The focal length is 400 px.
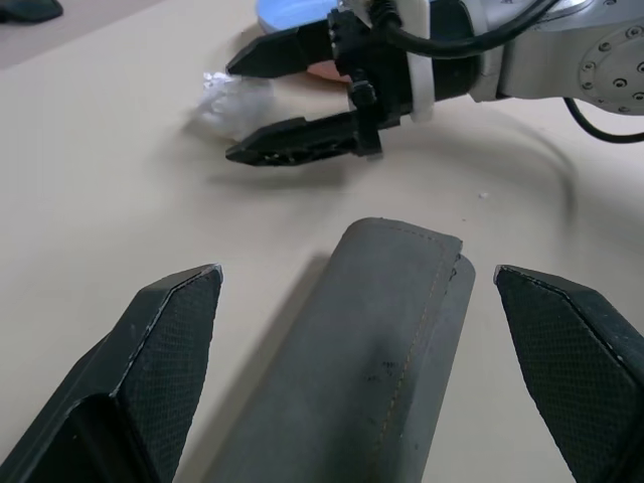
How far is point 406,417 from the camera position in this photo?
12.2 cm

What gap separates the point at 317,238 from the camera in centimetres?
21.0

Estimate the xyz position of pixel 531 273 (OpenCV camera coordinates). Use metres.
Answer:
(0.049, 0.007, 0.092)

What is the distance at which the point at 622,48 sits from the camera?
0.592ft

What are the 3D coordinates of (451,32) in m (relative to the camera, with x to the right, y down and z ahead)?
(0.063, -0.103, 0.190)

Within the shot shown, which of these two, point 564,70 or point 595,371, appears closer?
point 595,371

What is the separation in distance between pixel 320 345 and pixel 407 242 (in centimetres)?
5.9

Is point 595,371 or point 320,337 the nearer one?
point 595,371

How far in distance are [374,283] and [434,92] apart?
0.121 m

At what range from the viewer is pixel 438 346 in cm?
14.1

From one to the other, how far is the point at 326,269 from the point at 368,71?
0.340 feet

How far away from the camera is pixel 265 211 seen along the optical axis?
0.222 meters

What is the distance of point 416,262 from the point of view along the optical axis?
16.1cm

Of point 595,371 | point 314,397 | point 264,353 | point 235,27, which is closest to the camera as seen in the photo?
point 595,371

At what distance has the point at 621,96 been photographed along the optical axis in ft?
0.634

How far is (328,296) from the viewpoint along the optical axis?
157 millimetres

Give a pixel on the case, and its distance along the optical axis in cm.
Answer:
[377,362], 13.3 cm

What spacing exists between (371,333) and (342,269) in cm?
3.4
